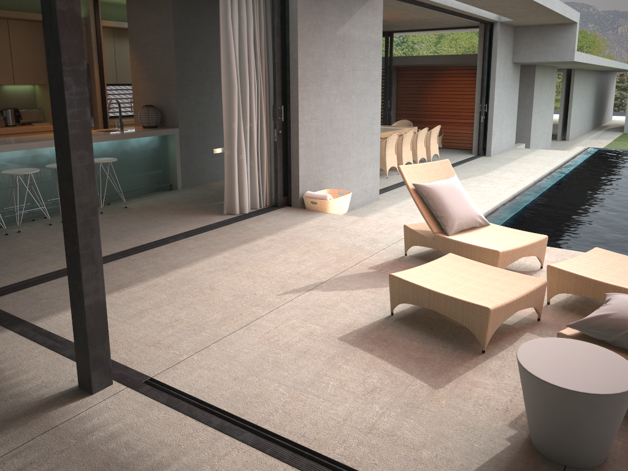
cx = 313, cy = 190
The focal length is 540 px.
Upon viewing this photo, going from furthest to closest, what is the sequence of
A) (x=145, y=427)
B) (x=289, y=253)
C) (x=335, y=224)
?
1. (x=335, y=224)
2. (x=289, y=253)
3. (x=145, y=427)

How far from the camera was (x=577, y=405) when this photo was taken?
2.14m

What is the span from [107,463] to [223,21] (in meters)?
4.89

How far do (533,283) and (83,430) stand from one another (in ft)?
8.99

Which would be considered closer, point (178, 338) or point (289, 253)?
point (178, 338)

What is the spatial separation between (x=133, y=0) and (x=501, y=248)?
6.46 m

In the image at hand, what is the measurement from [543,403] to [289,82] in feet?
16.8

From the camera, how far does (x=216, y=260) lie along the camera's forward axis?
16.0 feet

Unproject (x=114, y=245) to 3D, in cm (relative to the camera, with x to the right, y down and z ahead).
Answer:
(-195, 54, 530)

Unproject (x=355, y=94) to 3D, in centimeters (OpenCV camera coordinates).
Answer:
(59, -137, 775)

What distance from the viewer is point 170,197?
24.5 feet

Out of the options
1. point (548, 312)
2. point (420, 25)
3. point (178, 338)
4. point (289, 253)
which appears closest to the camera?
point (178, 338)

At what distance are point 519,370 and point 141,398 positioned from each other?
1.82 meters

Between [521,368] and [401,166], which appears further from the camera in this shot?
[401,166]

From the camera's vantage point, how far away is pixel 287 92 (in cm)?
672

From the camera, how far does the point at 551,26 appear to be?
1367 centimetres

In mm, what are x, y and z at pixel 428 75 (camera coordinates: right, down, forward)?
(3982, -3978, 18866)

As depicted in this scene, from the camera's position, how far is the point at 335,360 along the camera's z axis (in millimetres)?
3129

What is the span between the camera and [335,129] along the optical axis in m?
7.41

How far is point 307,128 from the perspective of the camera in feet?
22.5

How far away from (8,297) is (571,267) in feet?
13.6

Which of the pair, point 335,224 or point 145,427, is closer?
point 145,427

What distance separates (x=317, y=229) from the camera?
5.90 metres
